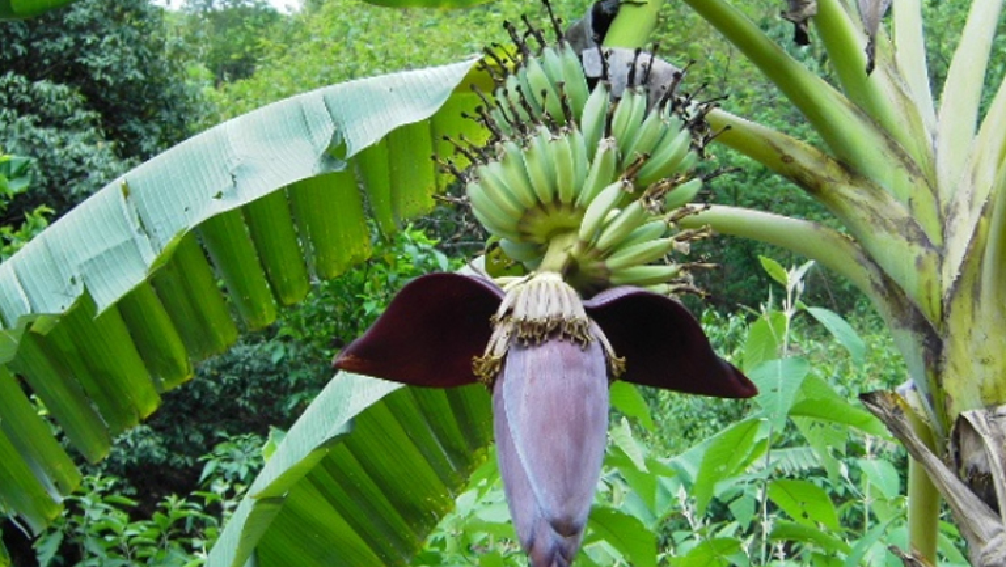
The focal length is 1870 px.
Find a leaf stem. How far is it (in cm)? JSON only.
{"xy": [848, 204], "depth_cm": 243.5}
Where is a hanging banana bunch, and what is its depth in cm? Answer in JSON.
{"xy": [586, 166], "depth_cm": 207.7}
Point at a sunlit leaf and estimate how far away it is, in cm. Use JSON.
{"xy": [778, 386], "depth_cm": 251.1}
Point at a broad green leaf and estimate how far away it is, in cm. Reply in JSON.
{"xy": [725, 458], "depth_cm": 263.0}
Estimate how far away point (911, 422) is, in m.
2.40
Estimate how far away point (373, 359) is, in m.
2.00
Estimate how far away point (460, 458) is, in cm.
294.1
